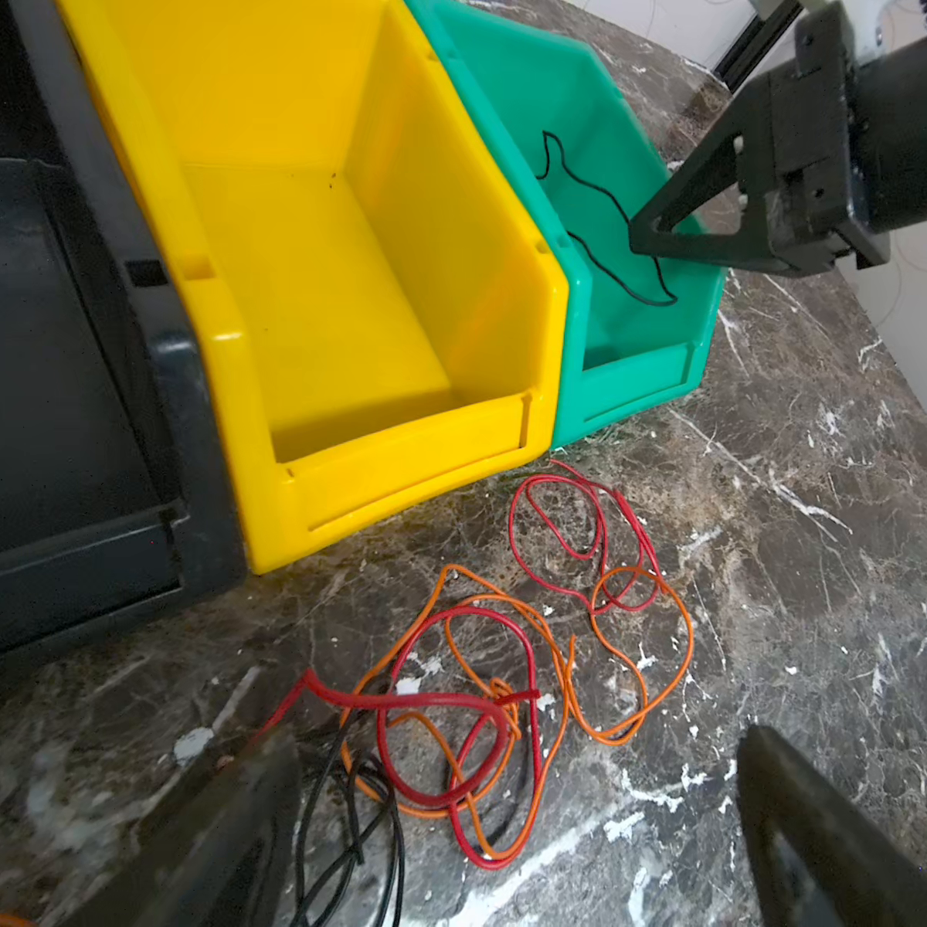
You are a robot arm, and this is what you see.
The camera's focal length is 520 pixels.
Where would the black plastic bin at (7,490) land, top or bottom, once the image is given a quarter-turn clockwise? top
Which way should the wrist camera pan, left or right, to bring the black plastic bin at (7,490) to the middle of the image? left
